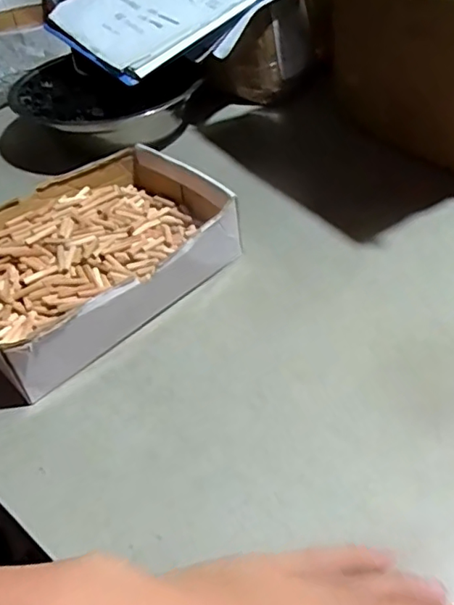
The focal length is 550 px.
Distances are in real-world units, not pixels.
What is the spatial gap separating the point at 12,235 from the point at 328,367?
12.68 inches

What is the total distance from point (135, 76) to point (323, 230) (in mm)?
272

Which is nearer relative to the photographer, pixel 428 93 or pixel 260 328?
pixel 260 328

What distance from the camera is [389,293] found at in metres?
0.488

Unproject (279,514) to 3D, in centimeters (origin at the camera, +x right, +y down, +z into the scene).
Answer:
(3.4, 13.3, 35.9)

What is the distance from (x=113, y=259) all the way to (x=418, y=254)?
285 millimetres

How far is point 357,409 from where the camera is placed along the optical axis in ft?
1.338

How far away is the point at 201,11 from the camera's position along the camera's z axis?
63.9cm

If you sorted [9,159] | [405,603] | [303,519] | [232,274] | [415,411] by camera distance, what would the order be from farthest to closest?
1. [9,159]
2. [232,274]
3. [415,411]
4. [303,519]
5. [405,603]

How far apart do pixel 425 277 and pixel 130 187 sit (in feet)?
1.048

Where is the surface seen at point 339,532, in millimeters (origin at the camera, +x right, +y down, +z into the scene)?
(68, 138, 342)

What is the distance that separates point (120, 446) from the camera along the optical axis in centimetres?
41.3

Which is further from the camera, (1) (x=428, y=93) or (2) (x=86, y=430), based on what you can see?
(1) (x=428, y=93)

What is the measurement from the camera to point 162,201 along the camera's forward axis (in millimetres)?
577

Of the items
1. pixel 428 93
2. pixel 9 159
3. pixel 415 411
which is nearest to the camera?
pixel 415 411

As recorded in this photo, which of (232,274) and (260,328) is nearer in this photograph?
(260,328)

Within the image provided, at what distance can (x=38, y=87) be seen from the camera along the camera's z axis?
72.2 centimetres

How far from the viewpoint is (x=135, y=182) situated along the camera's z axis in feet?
1.974

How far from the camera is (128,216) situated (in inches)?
21.60

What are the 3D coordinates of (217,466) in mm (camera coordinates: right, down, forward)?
(-6, 112, 388)

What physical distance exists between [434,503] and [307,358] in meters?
0.140

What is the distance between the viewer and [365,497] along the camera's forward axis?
1.176ft

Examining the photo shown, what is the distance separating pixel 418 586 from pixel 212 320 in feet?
0.829
